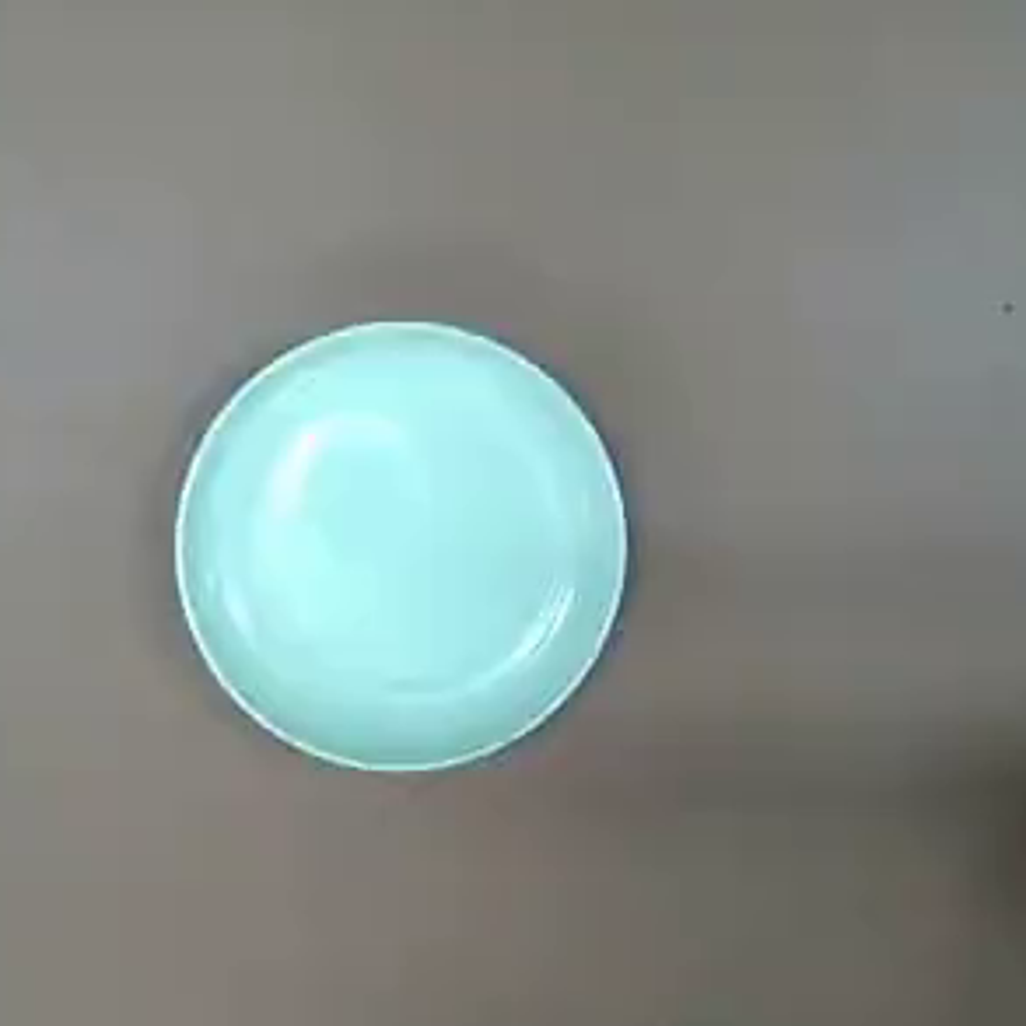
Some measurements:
Query: Judging by the image, how wide do you think the small round pale green plate is?
[1] 10.0 cm
[2] 40.0 cm
[3] 20.0 cm
Result: 3
Query: For this image, determine the depth of the small round pale green plate.
[1] 247.0 cm
[2] 495.5 cm
[3] 123.1 cm
[4] 61.4 cm
Result: 4
